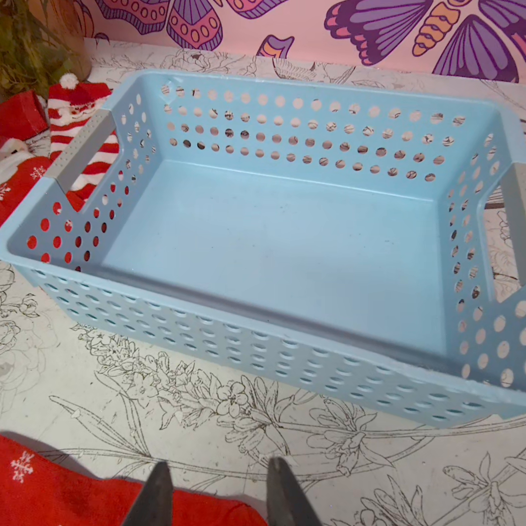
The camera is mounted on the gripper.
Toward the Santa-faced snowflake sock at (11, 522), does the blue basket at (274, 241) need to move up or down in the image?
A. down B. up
A.
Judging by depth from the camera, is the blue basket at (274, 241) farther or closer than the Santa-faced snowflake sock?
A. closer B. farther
B.
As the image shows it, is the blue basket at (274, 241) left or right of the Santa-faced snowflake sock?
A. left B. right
B.
